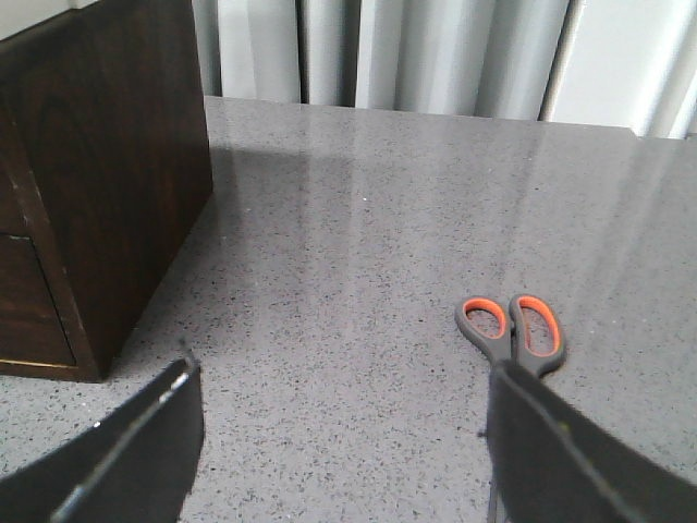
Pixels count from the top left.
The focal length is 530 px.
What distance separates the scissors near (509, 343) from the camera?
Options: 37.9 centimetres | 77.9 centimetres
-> 37.9 centimetres
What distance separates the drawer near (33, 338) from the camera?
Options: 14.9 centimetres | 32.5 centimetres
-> 32.5 centimetres
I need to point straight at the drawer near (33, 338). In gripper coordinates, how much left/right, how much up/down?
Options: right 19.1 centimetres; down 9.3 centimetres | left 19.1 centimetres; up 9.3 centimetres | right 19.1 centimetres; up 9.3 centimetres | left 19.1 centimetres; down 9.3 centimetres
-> left 19.1 centimetres; down 9.3 centimetres
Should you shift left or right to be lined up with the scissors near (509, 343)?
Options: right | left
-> right
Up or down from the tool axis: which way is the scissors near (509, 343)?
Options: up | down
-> down
